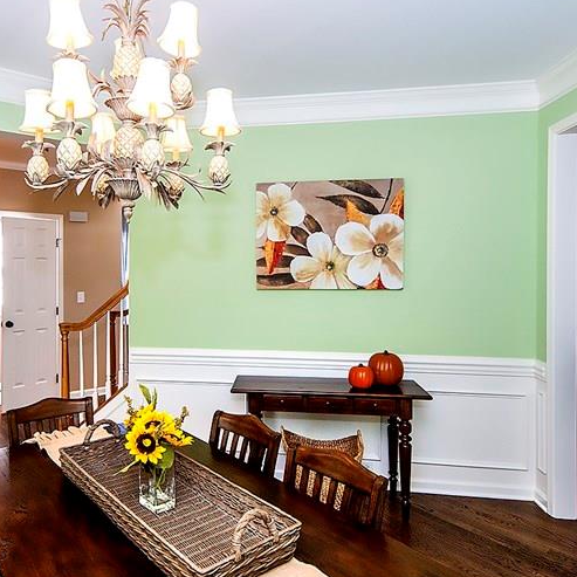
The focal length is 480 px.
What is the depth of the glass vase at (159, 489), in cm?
154.8
